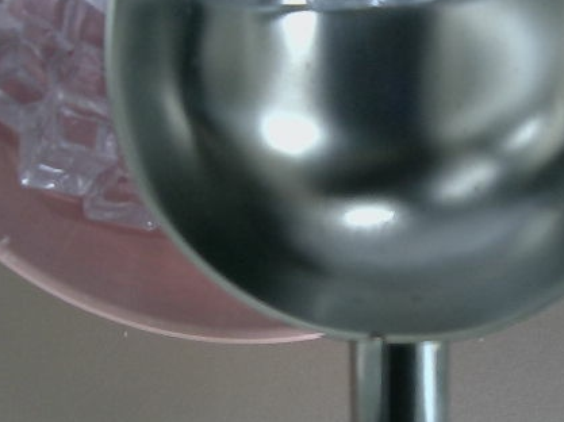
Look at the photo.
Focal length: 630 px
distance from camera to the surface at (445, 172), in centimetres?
approximately 11.3 cm
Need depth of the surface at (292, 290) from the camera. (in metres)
approximately 0.110 m
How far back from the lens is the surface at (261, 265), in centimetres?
approximately 11.2 cm
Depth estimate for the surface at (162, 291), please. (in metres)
approximately 0.172 m
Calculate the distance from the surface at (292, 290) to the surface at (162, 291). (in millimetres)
approximately 71 mm
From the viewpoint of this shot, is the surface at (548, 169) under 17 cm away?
yes
